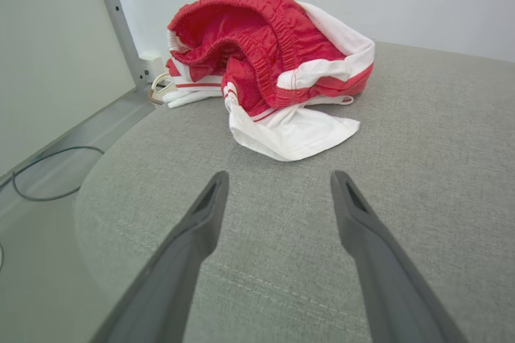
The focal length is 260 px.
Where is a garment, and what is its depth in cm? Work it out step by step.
Pixel: (265, 52)
Edges: (169, 24), (339, 103)
Size in pixels = √((339 − 169)² + (103 − 24)²) = 187 px
True size ≈ 17.5 cm
Distance from the camera = focal length × true size / size in pixels = 260 × 17.5 / 187 = 24.3 cm
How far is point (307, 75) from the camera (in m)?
0.211
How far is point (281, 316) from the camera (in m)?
0.153
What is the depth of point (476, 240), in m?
0.163
